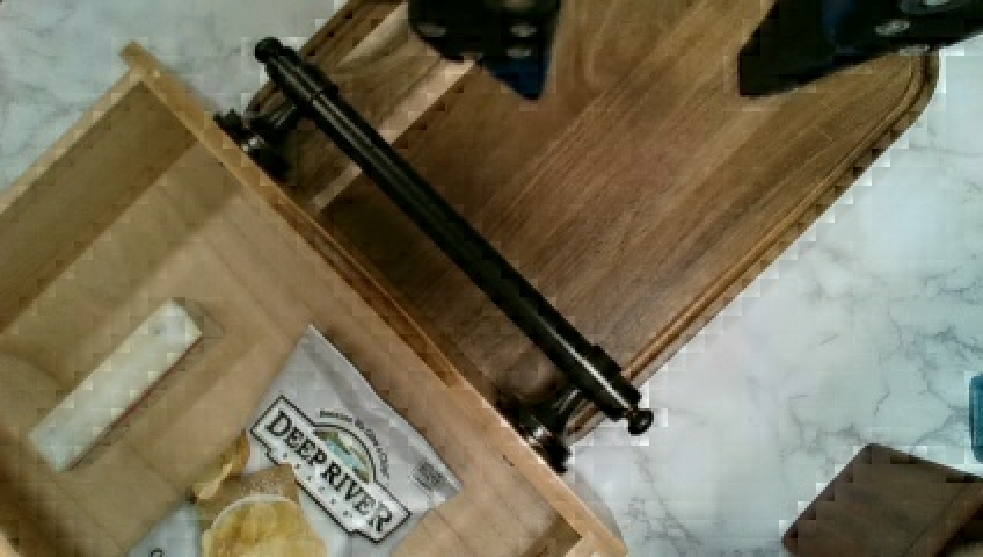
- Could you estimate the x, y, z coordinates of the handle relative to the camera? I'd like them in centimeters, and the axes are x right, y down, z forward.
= (-2.9, -1.8, 38.8)
